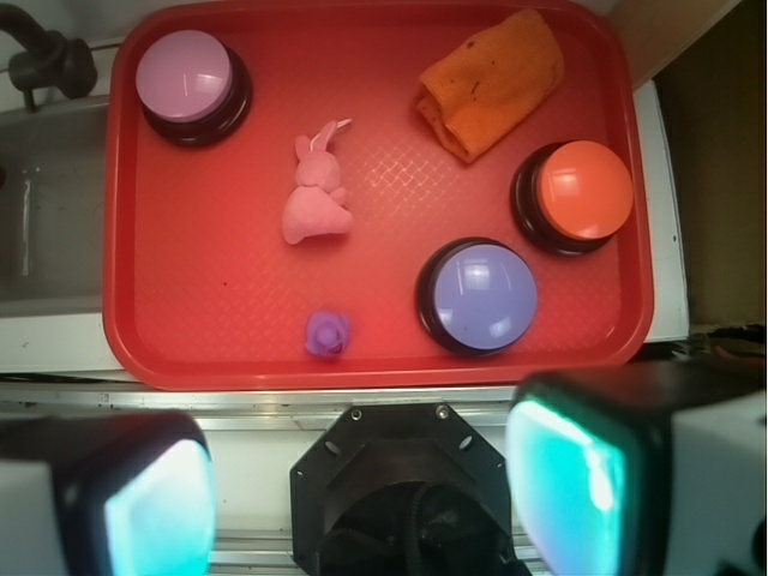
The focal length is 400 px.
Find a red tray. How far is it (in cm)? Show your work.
Pixel: (241, 348)
Edge pixels: (106, 195), (643, 195)
Size in pixels = 643 - 106 = 537 px
Physical size ~ 39.6 cm
Distance = focal length * physical size / size in pixels = 400 * 39.6 / 537 = 29.5 cm
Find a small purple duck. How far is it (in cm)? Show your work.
Pixel: (327, 331)
Edge pixels: (327, 311), (327, 358)
Size in pixels = 358 - 311 = 47 px
Physical size ~ 3.2 cm
Distance = focal length * physical size / size in pixels = 400 * 3.2 / 47 = 27.2 cm
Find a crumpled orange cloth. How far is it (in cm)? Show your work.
Pixel: (492, 82)
Edge pixels: (432, 128), (554, 39)
Size in pixels = sqrt((554 - 432)**2 + (128 - 39)**2) = 151 px
Physical size ~ 10.7 cm
Distance = focal length * physical size / size in pixels = 400 * 10.7 / 151 = 28.3 cm
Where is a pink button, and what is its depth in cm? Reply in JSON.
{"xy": [187, 82], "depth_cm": 26.6}
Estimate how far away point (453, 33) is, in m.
0.304
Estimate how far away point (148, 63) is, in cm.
26.7
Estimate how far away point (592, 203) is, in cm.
26.4
